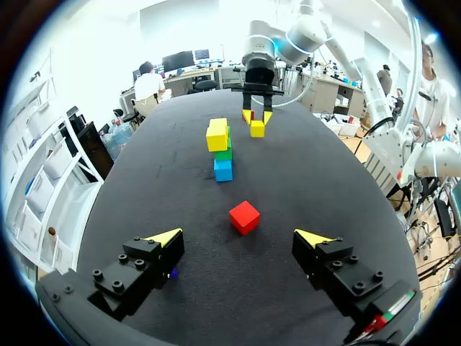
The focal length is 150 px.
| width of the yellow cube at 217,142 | 3 centimeters |
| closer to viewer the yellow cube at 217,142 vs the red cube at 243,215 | the red cube |
